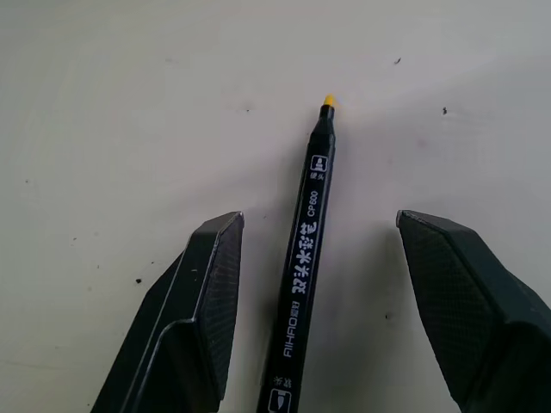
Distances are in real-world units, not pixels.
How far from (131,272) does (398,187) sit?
8.6 centimetres

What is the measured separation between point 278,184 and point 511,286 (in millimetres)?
68

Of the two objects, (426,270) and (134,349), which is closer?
(134,349)

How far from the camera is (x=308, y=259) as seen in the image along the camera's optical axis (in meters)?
0.096

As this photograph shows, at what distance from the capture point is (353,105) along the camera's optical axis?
0.120 metres

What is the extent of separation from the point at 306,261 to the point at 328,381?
0.106 ft

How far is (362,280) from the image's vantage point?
98 millimetres

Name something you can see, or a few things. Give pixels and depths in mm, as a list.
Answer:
- marker [306, 249]: 97 mm

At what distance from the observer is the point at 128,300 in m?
0.099

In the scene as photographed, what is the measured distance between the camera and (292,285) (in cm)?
9.4

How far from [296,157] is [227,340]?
0.203 feet

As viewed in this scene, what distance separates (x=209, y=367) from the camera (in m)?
0.066

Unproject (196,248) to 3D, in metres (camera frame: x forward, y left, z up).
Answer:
(0.075, 0.016, -0.009)

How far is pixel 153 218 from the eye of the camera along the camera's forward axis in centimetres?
10.9

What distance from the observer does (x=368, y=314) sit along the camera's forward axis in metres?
0.094

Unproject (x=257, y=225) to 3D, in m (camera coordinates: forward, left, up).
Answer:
(0.106, 0.004, -0.006)

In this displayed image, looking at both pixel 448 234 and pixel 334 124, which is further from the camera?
pixel 334 124
